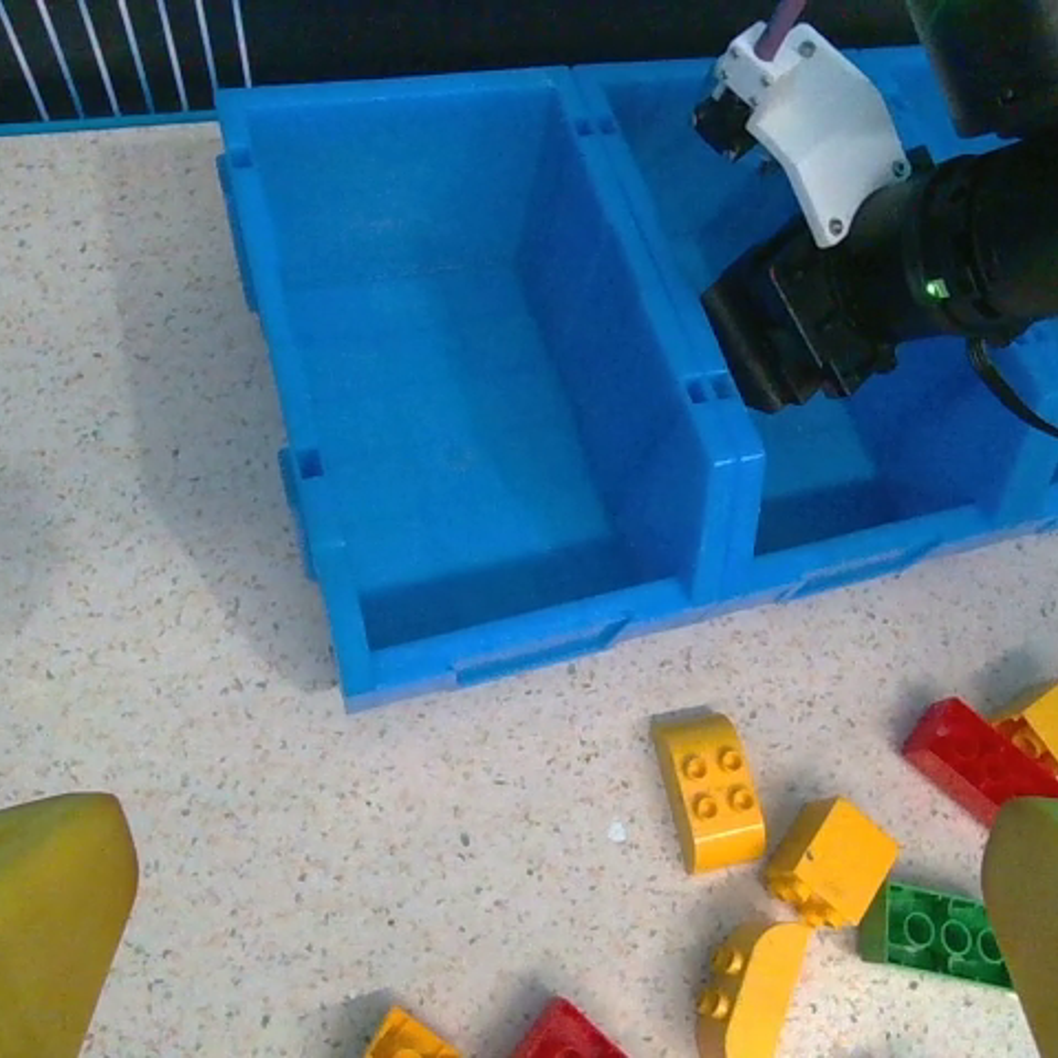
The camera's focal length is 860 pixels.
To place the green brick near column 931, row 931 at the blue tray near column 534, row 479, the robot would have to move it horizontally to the left in the image.
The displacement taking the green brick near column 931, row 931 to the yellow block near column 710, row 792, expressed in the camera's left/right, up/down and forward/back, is 8.8cm left, 5.4cm up and 0.9cm forward.
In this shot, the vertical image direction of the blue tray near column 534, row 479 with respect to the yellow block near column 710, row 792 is up.
